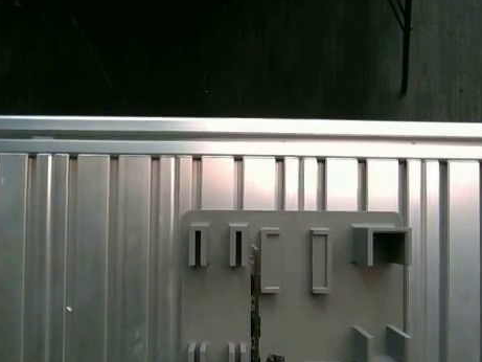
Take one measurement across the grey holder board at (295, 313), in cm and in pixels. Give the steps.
Real span ≈ 20.7 cm
Endpoints: (182, 311), (403, 316)
Apparent span = √((403 - 182)² + (316 - 311)²) = 221 px
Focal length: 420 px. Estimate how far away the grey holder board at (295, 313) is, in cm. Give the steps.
Distance = focal length × real span / apparent span = 420 × 20.7 / 221 = 39.3 cm
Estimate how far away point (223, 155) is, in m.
0.396
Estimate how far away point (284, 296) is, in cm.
38.5
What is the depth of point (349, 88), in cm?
121.8
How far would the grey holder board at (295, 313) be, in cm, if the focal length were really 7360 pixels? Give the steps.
Distance = focal length × real span / apparent span = 7360 × 20.7 / 221 = 689.4 cm
